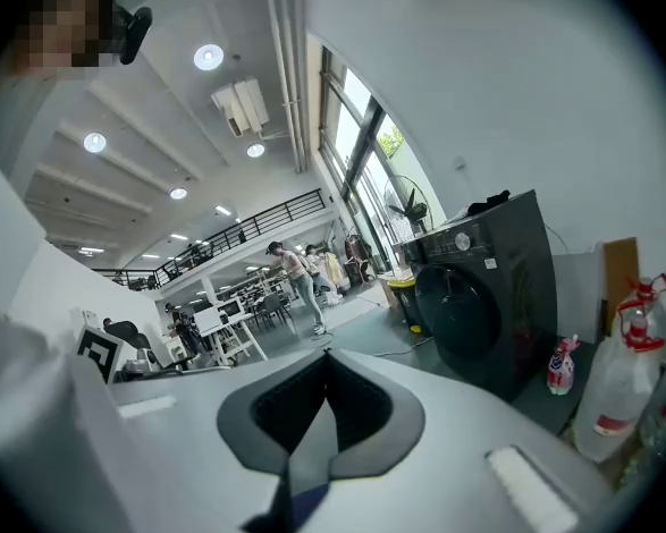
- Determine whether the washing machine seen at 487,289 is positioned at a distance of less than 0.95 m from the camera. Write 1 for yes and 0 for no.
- 1
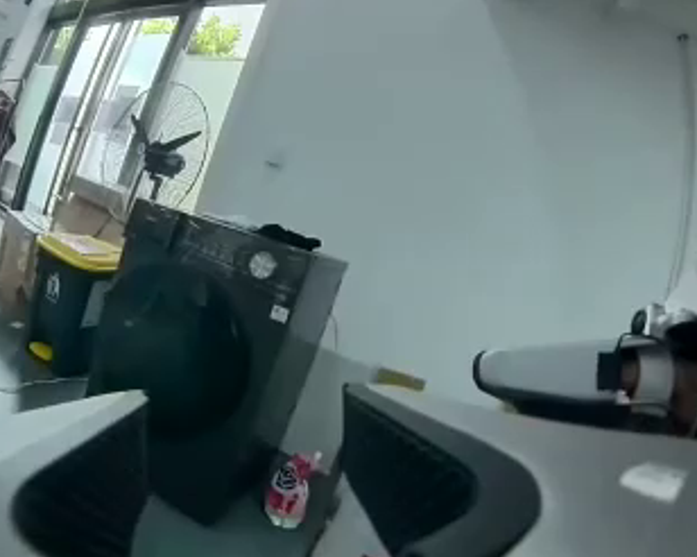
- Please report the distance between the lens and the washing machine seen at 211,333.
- ~0.81 m.
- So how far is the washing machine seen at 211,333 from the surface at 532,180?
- ~1.41 m.
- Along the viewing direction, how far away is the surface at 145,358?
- ~0.83 m.
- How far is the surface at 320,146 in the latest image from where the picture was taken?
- ~1.60 m.
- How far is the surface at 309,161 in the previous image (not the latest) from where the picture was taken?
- ~5.64 m.
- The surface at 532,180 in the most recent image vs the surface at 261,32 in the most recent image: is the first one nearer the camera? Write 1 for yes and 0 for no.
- 1
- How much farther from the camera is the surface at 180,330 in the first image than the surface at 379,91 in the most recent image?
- 1.83 m.
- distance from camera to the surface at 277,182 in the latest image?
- ~1.64 m.
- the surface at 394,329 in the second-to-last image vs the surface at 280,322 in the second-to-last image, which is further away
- The surface at 280,322 in the second-to-last image.
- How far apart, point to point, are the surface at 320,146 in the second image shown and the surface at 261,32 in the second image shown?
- ~0.86 m.
